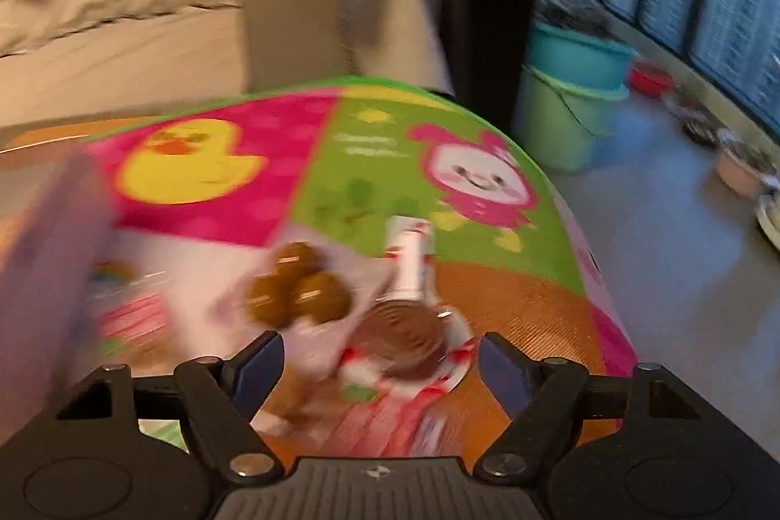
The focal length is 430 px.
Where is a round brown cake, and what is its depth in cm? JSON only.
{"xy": [402, 332], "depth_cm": 18.5}
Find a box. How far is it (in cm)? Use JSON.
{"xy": [42, 267], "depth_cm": 16.6}
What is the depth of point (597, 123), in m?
1.138
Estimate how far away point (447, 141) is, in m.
0.322
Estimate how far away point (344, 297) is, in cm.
20.3
